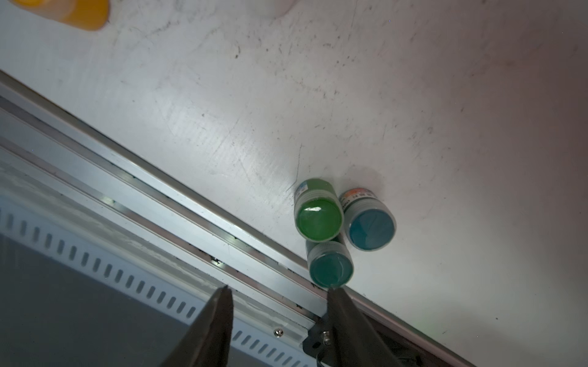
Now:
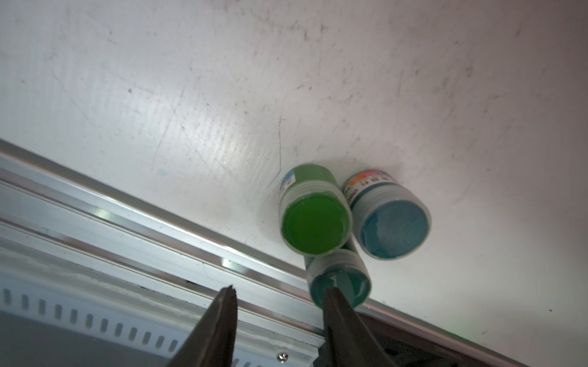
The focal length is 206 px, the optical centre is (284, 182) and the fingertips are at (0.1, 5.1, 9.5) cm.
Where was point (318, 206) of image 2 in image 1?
[322, 207]
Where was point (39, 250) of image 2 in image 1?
[100, 215]
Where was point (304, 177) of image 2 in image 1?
[313, 187]
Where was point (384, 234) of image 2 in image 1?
[364, 232]
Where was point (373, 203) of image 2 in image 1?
[358, 209]
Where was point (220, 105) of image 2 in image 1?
[261, 131]
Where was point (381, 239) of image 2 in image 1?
[361, 235]
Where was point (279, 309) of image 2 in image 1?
[280, 290]
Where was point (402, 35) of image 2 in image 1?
[387, 103]
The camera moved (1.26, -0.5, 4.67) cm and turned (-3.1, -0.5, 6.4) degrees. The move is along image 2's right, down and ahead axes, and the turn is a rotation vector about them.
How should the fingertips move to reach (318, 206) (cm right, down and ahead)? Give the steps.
Match in image 1: (322, 207)
Lens distortion: small, but non-square pixels can throw off triangulation
Estimated depth: about 8.9 cm
Right of the camera = (x - centre x) * depth / focal length = (318 - 284) * 8.9 / 206 = 1.5 cm
Down from the camera = (y - centre y) * depth / focal length = (206 - 182) * 8.9 / 206 = 1.0 cm
From the fingertips = (right, down, depth) - fingertips = (1.5, 1.0, 8.9) - (0.1, 5.1, 9.5) = (1.4, -4.1, -0.6) cm
Between the fingers? no
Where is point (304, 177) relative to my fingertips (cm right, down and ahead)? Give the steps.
Match in image 1: (313, 187)
Lens distortion: small
Without the rotation = (313, 187) rotated by (3.1, 0.5, -6.4) degrees = (315, 173)
Parallax in x = 315 - 304 = 11 px
Pixels from centre = 315 - 284 = 31 px
Depth = (focal length * move right - pixels from centre * move ahead) / parallax = (206 * 1.26 - 31 * 4.67) / 11 = (259.56 - 144.77) / 11 = 114.79 / 11 = 10.4 cm
Right of the camera = (x - centre x) * depth / focal length = (304 - 284) * 10.4 / 206 = 1.0 cm
Down from the camera = (y - centre y) * depth / focal length = (177 - 182) * 10.4 / 206 = -0.3 cm
From the fingertips = (right, down, depth) - fingertips = (1.0, -0.3, 10.4) - (0.1, 5.1, 9.5) = (0.9, -5.4, 0.9) cm
Between the fingers? no
